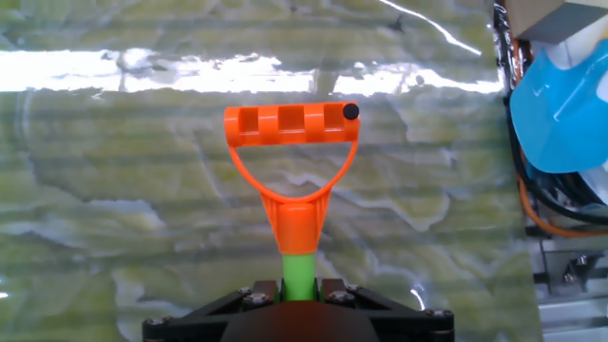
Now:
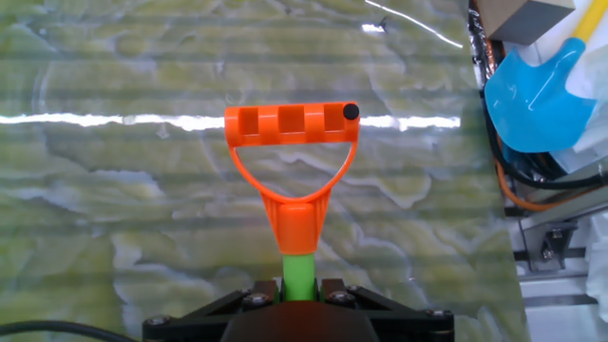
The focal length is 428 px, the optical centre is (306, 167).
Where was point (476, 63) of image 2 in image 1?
[500, 66]
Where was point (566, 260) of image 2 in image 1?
[589, 282]
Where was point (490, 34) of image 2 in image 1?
[518, 34]
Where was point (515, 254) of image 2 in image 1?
[535, 276]
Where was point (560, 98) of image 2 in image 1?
[590, 106]
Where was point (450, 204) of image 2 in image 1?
[469, 226]
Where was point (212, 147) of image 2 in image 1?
[214, 170]
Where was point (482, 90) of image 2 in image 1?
[507, 97]
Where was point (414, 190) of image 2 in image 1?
[431, 211]
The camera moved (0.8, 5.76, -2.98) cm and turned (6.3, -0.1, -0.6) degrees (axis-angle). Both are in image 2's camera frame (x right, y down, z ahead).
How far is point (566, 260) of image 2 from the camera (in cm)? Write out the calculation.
Same point in image 1: (589, 282)
Lens distortion: small
Corrected for the turn = (589, 282) rotated by (-6.3, 0.1, 0.6) degrees = (599, 338)
Parallax in y = 338 - 260 = 78 px
Pixels from centre = 338 - 167 = 171 px
Depth = (focal length * move down - pixels from centre * move ahead) / parallax = (428 * 5.76 - 171 * (-2.98)) / 78 = (2465.28 - (-509.58)) / 78 = 2974.86 / 78 = 38.1 cm
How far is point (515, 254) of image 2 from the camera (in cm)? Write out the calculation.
Same point in image 1: (535, 276)
Lens distortion: small
Corrected for the turn = (535, 276) rotated by (-6.3, 0.1, 0.6) degrees = (543, 330)
Parallax in y = 330 - 254 = 76 px
Pixels from centre = 330 - 167 = 163 px
Depth = (focal length * move down - pixels from centre * move ahead) / parallax = (428 * 5.76 - 163 * (-2.98)) / 76 = (2465.28 - (-485.74)) / 76 = 2951.02 / 76 = 38.8 cm
